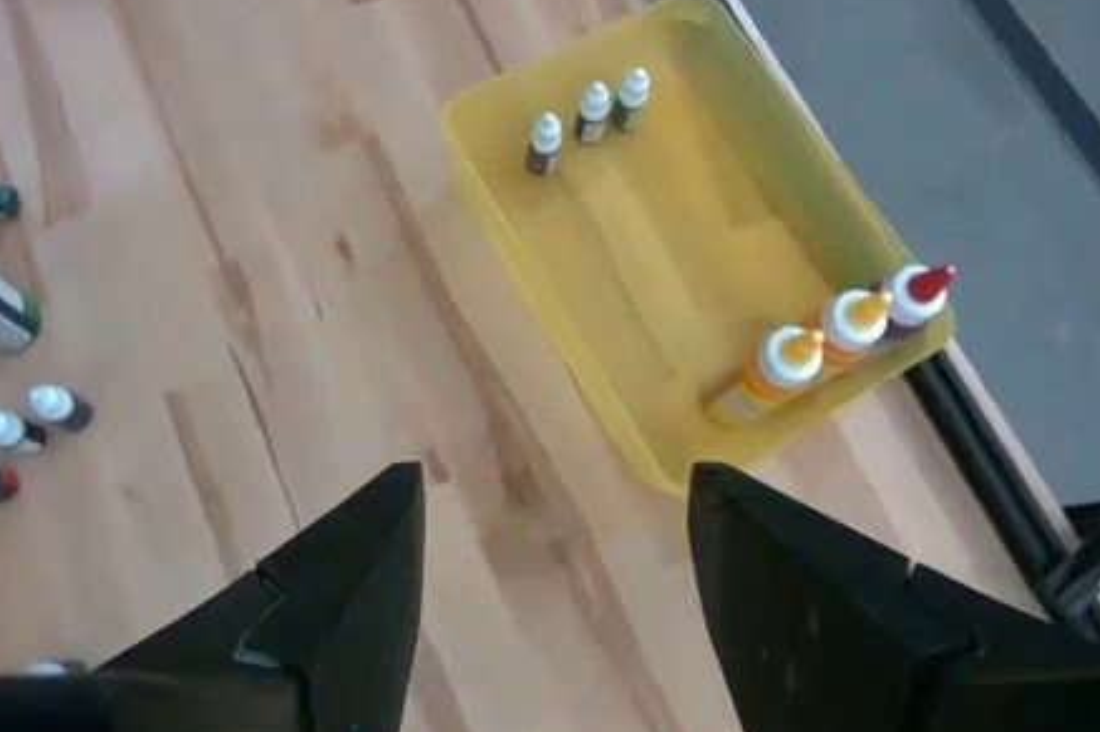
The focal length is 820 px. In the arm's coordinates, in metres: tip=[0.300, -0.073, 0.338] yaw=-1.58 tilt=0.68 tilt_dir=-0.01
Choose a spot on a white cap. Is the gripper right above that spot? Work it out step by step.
White cap: pixel (547, 129)
Going straight down, the gripper lands at: (518, 608)
Gap right in the picture: about 0.018 m
Gap up in the picture: about 0.267 m
Picture right, in the arm's axes = (cos(yaw), sin(yaw)) = (cos(-1.58), sin(-1.58)) = (-0.009, -1.000)
Picture up, in the arm's axes = (-sin(yaw), cos(yaw)) = (1.000, -0.009)
Move = gap right * picture right + gap up * picture up = 0.018 * (-0.009, -1.000) + 0.267 * (1.000, -0.009) = (0.267, -0.020) m
Goal = tip + move = (0.300, -0.073) + (0.267, -0.020) = (0.567, -0.093) m
Length of the move = sqrt(0.267^2 + (-0.020)^2) = 0.268 m
Lined up (within 0.02 m)? 0.268 >= 0.02, so no
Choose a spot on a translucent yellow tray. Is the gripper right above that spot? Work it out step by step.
Translucent yellow tray: pixel (698, 225)
Going straight down, the gripper lands at: (518, 608)
Gap right in the picture: about 0.114 m
Gap up in the picture: about 0.231 m
Picture right, in the arm's axes = (cos(yaw), sin(yaw)) = (cos(-1.58), sin(-1.58)) = (-0.009, -1.000)
Picture up, in the arm's axes = (-sin(yaw), cos(yaw)) = (1.000, -0.009)
Move = gap right * picture right + gap up * picture up = 0.114 * (-0.009, -1.000) + 0.231 * (1.000, -0.009) = (0.230, -0.116) m
Goal = tip + move = (0.300, -0.073) + (0.230, -0.116) = (0.530, -0.189) m
Length of the move = sqrt(0.230^2 + (-0.116)^2) = 0.258 m
Lined up (within 0.02 m)? 0.258 >= 0.02, so no
